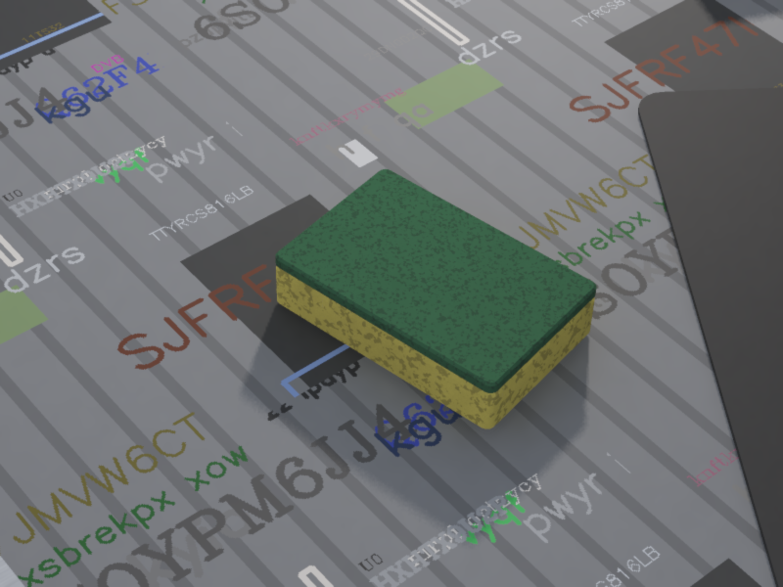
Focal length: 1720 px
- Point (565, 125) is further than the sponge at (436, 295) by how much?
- about 11.9 cm
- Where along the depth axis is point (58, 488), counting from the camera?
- about 64.2 cm
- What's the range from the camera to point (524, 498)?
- about 64.4 cm
